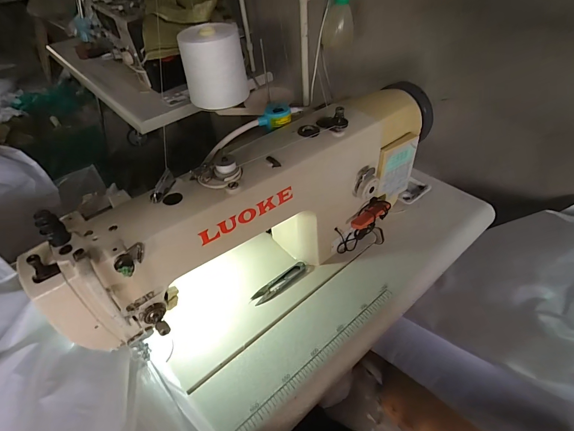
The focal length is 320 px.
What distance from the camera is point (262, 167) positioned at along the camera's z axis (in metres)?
0.385

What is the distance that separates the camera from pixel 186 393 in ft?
1.337

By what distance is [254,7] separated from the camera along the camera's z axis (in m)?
1.206

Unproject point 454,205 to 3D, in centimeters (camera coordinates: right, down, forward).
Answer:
(33.3, -2.0, 64.0)

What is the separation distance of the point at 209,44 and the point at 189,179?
1.644ft

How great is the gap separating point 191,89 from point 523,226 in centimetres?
85.1

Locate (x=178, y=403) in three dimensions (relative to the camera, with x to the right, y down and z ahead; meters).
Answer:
(-0.133, 0.231, 0.397)

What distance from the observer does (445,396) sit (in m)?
0.670

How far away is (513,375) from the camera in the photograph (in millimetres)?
507

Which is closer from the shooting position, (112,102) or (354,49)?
(354,49)

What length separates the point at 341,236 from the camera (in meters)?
0.545

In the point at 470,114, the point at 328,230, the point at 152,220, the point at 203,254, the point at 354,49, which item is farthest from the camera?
the point at 354,49

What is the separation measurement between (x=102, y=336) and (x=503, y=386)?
2.025 ft

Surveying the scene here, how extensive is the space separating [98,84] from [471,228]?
143.6 cm

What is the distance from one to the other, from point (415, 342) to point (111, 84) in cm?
139.4

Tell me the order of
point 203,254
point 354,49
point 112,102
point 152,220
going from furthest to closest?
1. point 112,102
2. point 354,49
3. point 203,254
4. point 152,220

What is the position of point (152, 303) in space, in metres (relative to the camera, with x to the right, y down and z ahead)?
(-0.147, 0.096, 0.353)

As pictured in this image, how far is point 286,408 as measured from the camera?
1.309 ft

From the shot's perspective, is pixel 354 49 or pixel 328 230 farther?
pixel 354 49

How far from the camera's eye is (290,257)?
0.565m

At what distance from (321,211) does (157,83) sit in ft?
3.229

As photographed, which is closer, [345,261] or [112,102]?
[345,261]

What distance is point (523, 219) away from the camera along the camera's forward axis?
2.427ft
